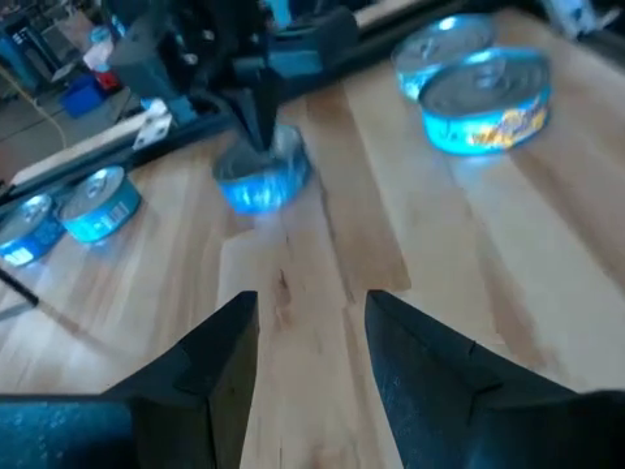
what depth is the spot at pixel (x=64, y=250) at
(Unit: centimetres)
43.8 cm.
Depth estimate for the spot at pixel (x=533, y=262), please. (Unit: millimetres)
230 mm.
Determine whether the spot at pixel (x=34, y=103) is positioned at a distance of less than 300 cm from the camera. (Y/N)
N.
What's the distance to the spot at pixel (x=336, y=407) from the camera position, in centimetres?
21.2 cm.
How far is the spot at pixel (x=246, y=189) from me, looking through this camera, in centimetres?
34.2 cm.
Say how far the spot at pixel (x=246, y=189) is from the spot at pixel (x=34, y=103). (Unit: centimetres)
577.3 cm.
